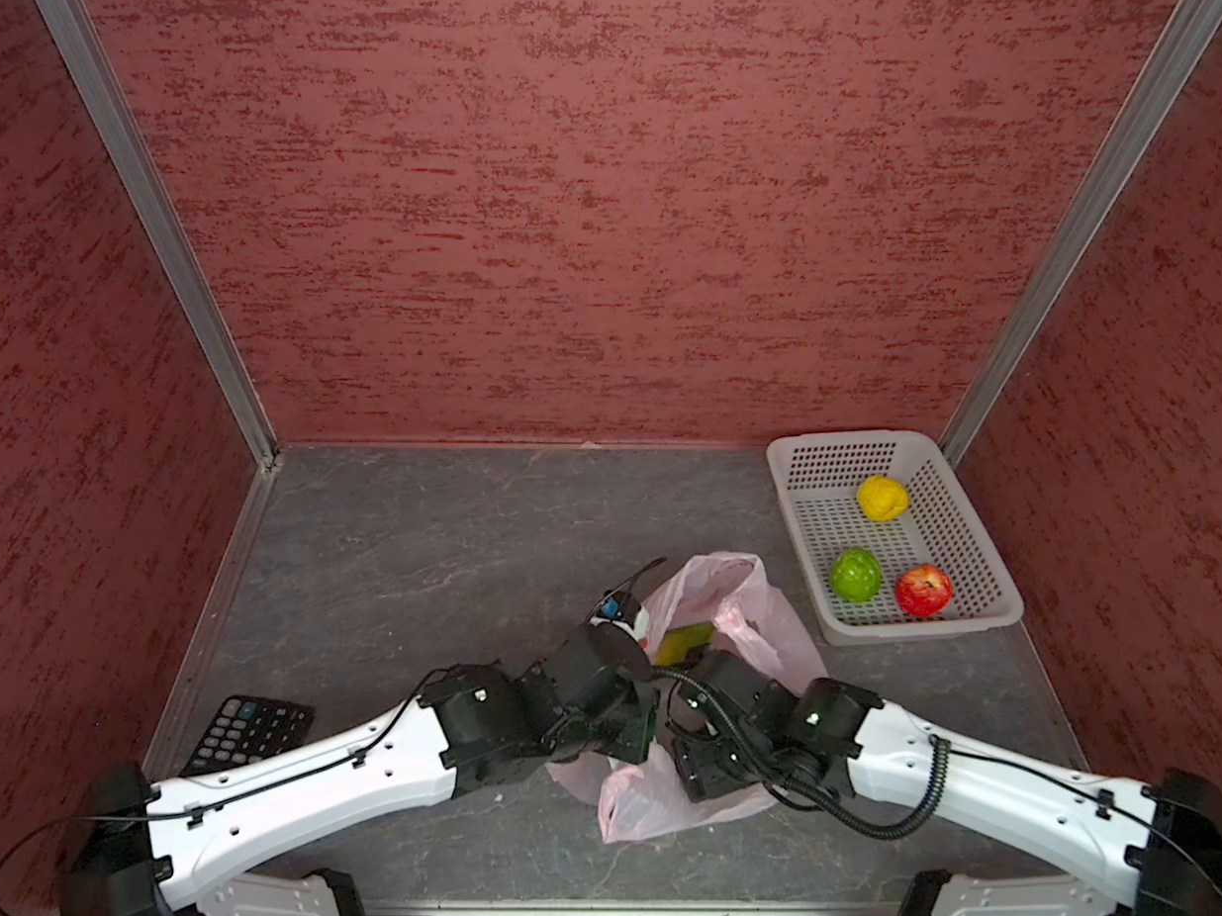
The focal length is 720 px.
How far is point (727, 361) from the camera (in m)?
1.13
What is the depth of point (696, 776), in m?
0.73
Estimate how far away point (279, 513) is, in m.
1.15
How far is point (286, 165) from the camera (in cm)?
90.0
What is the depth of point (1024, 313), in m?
1.04
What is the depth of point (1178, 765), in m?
0.45
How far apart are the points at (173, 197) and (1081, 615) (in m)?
1.32
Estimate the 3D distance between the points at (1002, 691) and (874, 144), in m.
0.73
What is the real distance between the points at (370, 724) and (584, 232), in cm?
72.3
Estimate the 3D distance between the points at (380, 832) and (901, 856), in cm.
60.5
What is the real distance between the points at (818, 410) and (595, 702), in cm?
83.7
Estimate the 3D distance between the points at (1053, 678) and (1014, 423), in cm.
38.5
